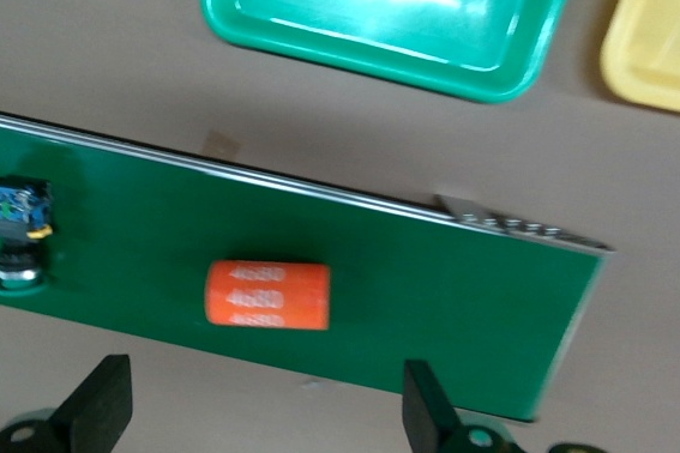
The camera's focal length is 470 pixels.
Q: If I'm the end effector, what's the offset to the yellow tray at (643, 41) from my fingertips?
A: right: 26.7 cm, up: 15.8 cm, forward: 19.5 cm
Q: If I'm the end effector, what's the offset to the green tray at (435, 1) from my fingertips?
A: right: 11.3 cm, up: 18.8 cm, forward: 20.5 cm
